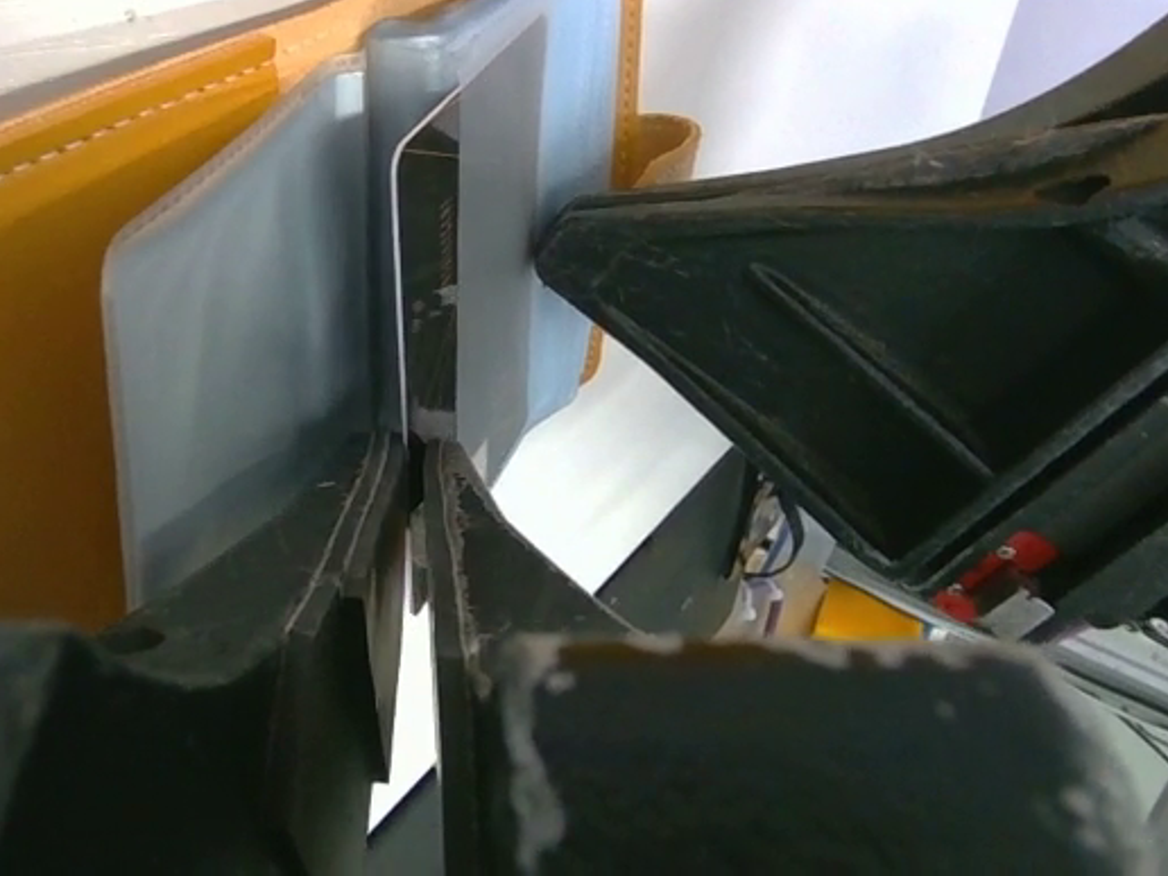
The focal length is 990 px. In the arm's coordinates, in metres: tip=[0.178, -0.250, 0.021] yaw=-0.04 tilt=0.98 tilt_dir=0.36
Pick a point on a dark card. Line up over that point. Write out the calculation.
Dark card: at (426, 306)
Where the gripper would land: (412, 453)
Gap right in the image ~ 0.004 m
Gap up in the image ~ 0.023 m
Image right, in the arm's axes = (cos(yaw), sin(yaw)) = (cos(-0.04), sin(-0.04)) = (0.999, -0.040)
Image up, in the arm's axes = (-sin(yaw), cos(yaw)) = (0.040, 0.999)
Move = gap right * image right + gap up * image up = 0.004 * (0.999, -0.040) + 0.023 * (0.040, 0.999) = (0.005, 0.023) m
New position = tip + move = (0.178, -0.250) + (0.005, 0.023) = (0.183, -0.227) m
Distance to move = sqrt(0.005**2 + 0.023**2) = 0.024 m
Lined up to begin with (within 0.02 m)? 0.024 >= 0.02, so no
